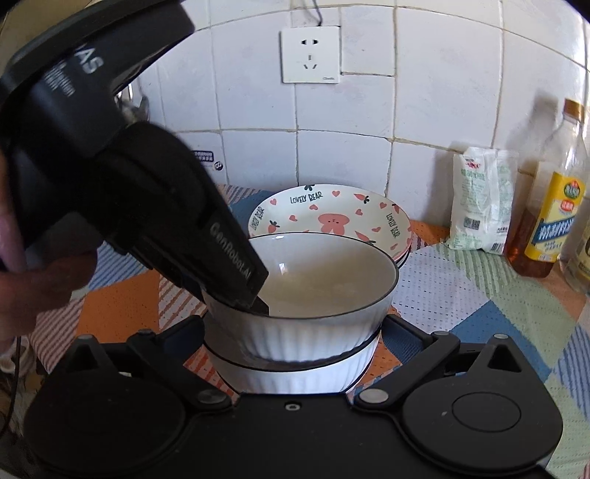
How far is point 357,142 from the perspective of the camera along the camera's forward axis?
14.92 inches

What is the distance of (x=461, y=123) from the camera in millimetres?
294

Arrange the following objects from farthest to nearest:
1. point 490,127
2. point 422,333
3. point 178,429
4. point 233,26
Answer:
point 233,26 → point 490,127 → point 422,333 → point 178,429

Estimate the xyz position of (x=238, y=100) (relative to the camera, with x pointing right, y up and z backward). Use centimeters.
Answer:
(-9.1, 26.3, -40.8)

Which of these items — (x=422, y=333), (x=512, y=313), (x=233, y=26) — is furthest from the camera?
(x=233, y=26)

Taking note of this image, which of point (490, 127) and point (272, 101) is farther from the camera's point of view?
point (272, 101)

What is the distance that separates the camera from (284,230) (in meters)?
0.357

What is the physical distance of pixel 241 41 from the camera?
33.7 centimetres

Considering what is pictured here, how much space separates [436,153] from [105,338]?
0.490 m

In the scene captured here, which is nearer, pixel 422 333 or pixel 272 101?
pixel 422 333

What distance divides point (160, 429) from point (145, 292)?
30.8cm

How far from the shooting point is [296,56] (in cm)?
32.4

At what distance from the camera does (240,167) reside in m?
0.491

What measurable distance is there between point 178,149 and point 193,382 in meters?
0.059

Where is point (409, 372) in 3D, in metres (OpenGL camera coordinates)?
(0.032, -0.032, -0.065)

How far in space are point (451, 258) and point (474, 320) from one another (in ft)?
0.360

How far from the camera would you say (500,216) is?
0.293m

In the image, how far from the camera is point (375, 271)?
0.498 ft

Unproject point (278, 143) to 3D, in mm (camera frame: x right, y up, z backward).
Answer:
(-22, 186, -433)

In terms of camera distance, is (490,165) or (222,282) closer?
(222,282)

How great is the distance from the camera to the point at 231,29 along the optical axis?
0.326m

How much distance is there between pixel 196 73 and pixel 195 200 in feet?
1.572

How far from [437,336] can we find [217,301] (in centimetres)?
8.4
